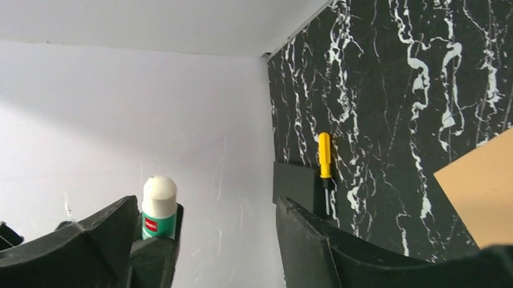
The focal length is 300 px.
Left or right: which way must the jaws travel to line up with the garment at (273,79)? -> can't see any garment
